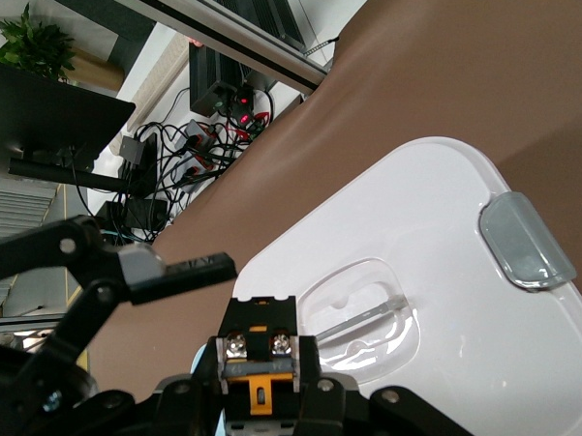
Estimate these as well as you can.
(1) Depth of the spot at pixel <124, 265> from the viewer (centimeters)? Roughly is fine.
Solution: Depth: 15cm.
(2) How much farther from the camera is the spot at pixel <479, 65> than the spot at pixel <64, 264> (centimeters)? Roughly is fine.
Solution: Looks like 29cm.
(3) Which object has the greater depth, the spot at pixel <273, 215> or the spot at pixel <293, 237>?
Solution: The spot at pixel <273, 215>.
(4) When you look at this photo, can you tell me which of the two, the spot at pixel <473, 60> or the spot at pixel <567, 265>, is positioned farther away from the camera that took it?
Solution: The spot at pixel <473, 60> is the farther one.
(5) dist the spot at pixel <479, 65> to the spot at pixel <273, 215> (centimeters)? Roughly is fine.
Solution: Straight line: 37cm.
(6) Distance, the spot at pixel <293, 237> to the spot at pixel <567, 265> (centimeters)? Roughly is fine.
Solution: About 23cm.
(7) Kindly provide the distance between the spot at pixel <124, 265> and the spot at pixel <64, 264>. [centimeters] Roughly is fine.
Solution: Close to 2cm.
